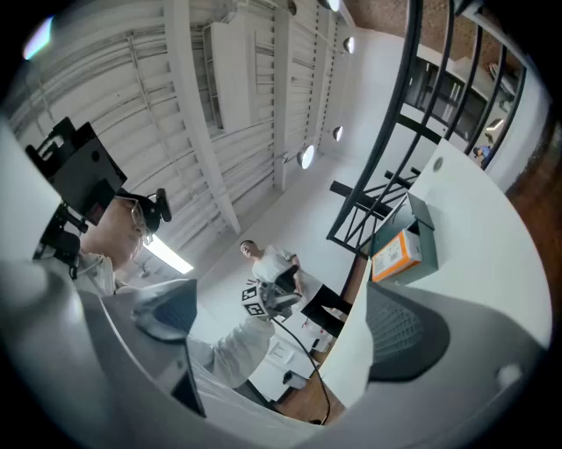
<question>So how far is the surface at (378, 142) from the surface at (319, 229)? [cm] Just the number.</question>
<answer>296</answer>
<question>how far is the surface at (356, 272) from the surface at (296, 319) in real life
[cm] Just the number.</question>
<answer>177</answer>
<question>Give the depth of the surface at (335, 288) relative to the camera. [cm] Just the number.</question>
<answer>265</answer>
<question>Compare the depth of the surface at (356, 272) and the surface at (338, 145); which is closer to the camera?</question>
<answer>surface at (356, 272)</answer>
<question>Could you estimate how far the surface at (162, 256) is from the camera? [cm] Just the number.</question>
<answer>134</answer>
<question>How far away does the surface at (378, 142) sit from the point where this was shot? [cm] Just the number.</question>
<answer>65</answer>
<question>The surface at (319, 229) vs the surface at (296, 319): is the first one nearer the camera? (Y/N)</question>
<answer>N</answer>
